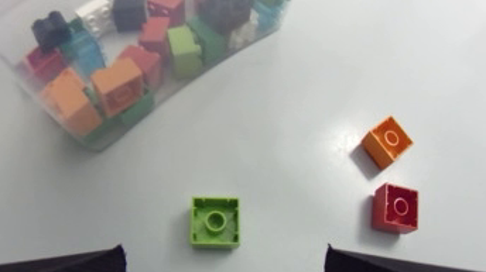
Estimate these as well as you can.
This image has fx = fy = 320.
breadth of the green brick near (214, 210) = 1.3 inches
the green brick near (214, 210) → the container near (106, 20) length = 5.5 inches
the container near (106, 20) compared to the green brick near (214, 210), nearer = The container
